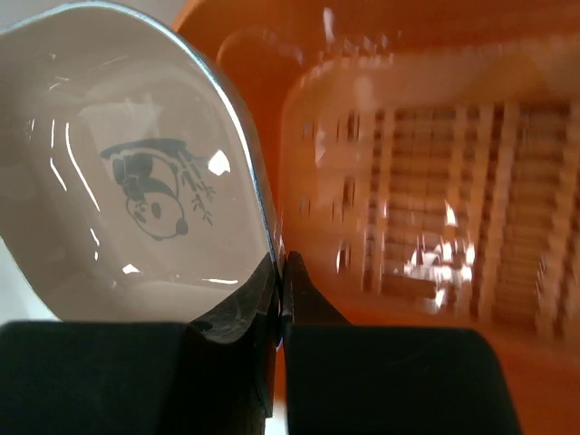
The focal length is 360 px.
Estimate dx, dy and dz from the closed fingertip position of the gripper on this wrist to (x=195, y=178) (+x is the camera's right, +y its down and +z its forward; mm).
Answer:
(-46, -38, 29)

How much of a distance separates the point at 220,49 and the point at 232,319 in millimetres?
239

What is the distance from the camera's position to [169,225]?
19.0cm

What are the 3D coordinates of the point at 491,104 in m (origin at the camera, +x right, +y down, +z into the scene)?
(0.149, -0.085, 0.271)

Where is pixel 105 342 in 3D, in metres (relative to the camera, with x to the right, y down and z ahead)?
(-0.018, 0.012, 0.033)

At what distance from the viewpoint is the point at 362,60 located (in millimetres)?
310

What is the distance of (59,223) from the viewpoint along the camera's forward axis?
0.19 meters

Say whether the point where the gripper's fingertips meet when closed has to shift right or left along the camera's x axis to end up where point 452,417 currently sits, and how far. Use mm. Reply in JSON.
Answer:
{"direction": "right", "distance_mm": 19}

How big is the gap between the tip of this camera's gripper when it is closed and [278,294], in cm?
4.7

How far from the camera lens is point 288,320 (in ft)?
0.26

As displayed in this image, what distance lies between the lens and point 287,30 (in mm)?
266

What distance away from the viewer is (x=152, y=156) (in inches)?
7.07

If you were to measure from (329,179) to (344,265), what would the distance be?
0.282 ft

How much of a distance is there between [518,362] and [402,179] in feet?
0.56

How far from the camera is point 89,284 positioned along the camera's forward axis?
19.7 centimetres

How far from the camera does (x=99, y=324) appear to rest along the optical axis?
0.110 feet

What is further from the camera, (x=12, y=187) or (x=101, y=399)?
(x=12, y=187)

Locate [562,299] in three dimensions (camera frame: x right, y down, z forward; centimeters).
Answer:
(19.7, 6.3, 26.3)

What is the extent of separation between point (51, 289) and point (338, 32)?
0.26 m

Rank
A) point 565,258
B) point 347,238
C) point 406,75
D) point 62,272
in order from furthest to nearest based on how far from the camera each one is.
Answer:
point 347,238 > point 406,75 > point 565,258 > point 62,272

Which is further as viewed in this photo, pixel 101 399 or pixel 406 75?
pixel 406 75

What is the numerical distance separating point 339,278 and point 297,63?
208 mm

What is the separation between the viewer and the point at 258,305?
88 millimetres

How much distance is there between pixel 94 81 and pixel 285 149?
21.3 centimetres

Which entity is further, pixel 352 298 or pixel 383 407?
pixel 352 298

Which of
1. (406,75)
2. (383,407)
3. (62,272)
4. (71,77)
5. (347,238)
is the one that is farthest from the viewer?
(347,238)

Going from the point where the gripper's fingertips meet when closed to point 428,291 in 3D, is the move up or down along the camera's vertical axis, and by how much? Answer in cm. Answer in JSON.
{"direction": "down", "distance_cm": 4.9}
